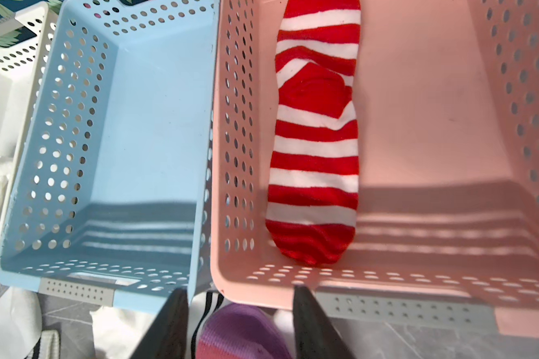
How much more forward travel do the fingers need to be level with the red-and-white striped sock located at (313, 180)? Report lengths in cm. 13.5
Is the red-and-white striped sock to your left, gripper-wise? (yes/no) No.
